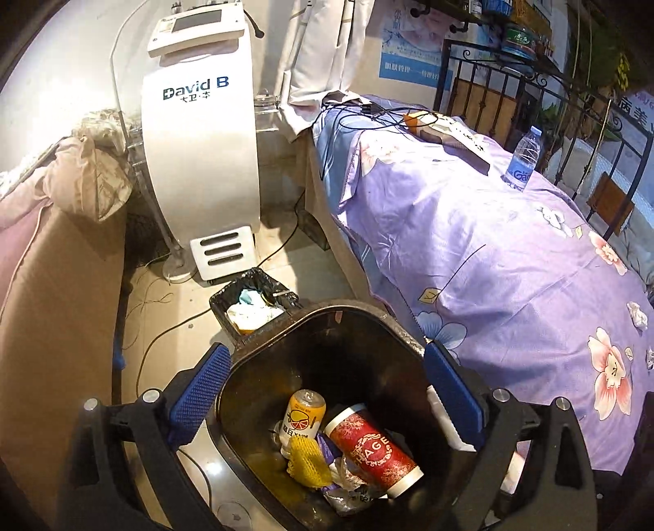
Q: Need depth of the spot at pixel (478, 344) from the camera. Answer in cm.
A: Around 26.0cm.
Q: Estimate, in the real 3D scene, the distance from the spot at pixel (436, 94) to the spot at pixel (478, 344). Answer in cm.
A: I get 157.0cm.
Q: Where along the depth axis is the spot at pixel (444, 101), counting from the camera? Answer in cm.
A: It's 114.9cm away.
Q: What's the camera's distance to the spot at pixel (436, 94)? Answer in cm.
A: That's 114.8cm.
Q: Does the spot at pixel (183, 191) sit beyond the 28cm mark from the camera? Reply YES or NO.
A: YES
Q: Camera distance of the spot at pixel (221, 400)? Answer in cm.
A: It's 18.4cm away.
